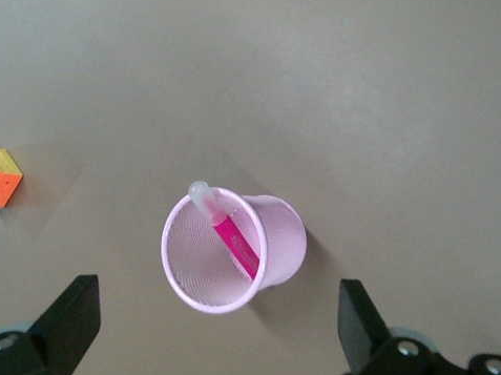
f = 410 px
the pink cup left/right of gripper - right
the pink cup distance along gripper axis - 0.129 meters
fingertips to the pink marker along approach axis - 0.156 meters
